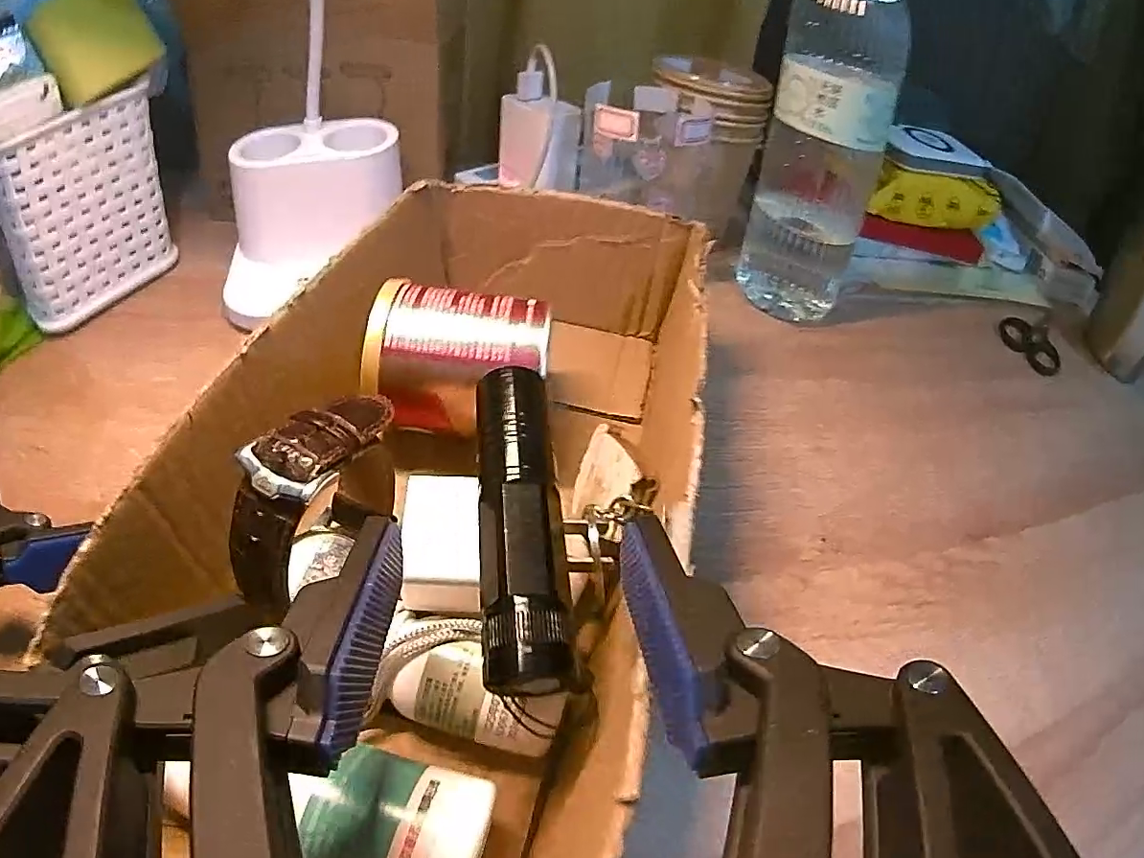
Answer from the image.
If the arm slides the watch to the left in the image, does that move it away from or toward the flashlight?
away from

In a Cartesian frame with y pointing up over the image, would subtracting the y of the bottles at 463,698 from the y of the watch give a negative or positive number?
positive

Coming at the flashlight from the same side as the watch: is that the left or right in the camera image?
left

